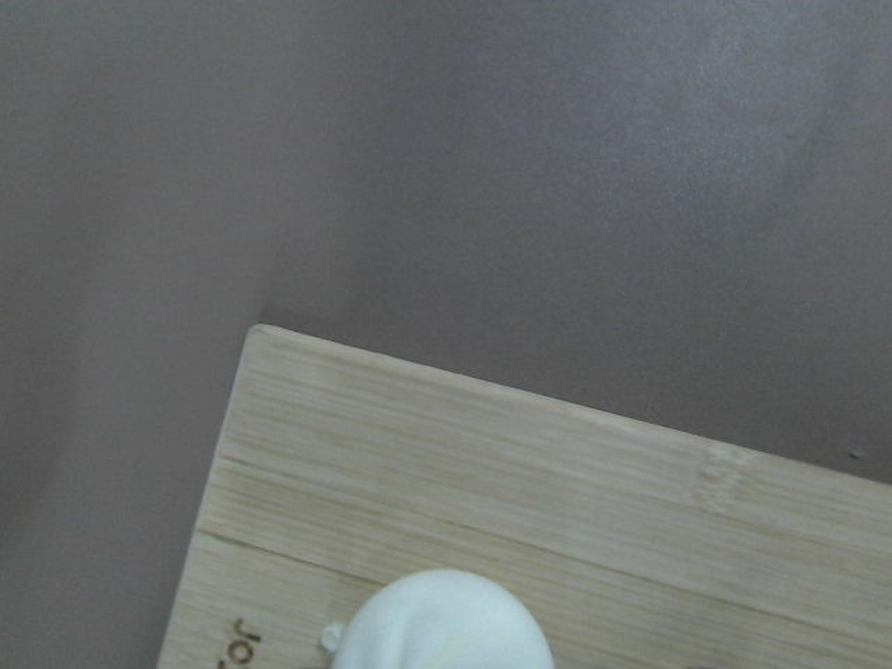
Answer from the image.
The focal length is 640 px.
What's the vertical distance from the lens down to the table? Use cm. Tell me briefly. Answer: The lens's height over the table is 21.0 cm.
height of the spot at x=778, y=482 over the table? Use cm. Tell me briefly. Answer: The spot at x=778, y=482 is 1.8 cm above the table.
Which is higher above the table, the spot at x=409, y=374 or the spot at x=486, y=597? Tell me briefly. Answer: The one that's higher is the spot at x=486, y=597.
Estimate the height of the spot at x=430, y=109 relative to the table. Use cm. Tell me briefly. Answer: The spot at x=430, y=109 is 0.0 cm above the table.
